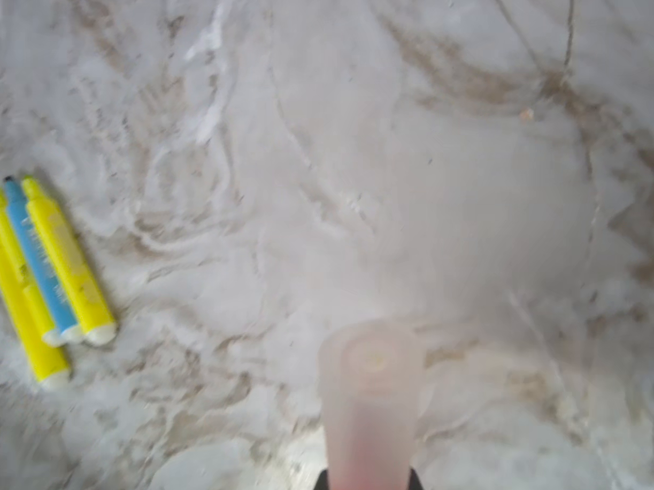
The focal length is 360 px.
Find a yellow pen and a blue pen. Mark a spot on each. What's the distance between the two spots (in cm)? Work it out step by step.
Yellow pen: at (98, 326), depth ≈ 20.8 cm
Blue pen: at (38, 261), depth ≈ 22.5 cm
Difference across the image ≈ 6.2 cm
Depth difference = 22.5 - 20.8 = 1.7 cm
Straight-line distance = √(difference across the image² + depth difference²) = √(6.2² + 1.7²) = 6.4 cm
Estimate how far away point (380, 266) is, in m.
0.17
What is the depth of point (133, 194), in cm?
21.7
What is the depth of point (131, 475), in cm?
21.4
